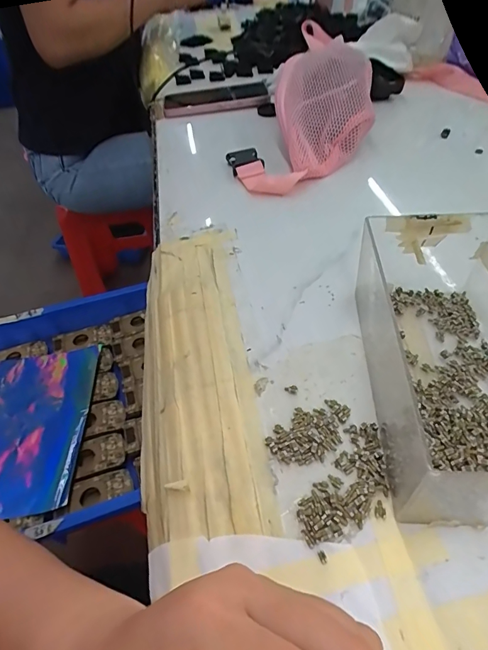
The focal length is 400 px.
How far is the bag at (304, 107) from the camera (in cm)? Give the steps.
Endpoints: (342, 36), (259, 194)
Actual span ≈ 21.6 cm
Span in pixels = √((342 - 259)² + (194 - 36)²) = 178 px
Depth = focal length · actual span / span in pixels = 400 · 21.6 / 178 = 48.5 cm
